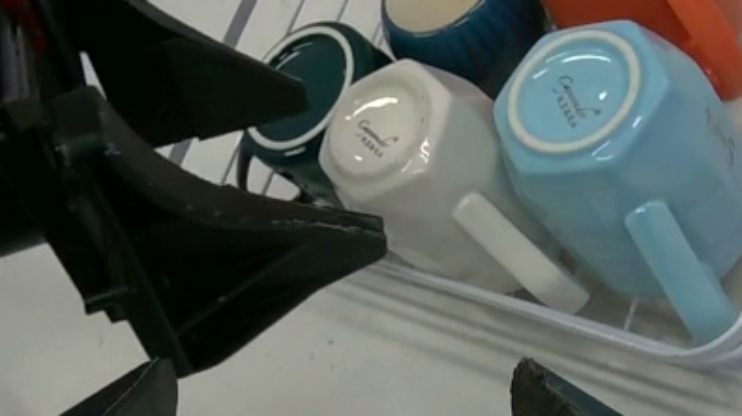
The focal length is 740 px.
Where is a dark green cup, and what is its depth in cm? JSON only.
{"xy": [325, 55], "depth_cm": 36.4}
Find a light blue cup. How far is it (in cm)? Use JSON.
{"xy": [624, 152], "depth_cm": 23.2}
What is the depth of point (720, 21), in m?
0.28
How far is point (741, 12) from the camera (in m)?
0.32
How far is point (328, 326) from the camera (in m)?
0.45
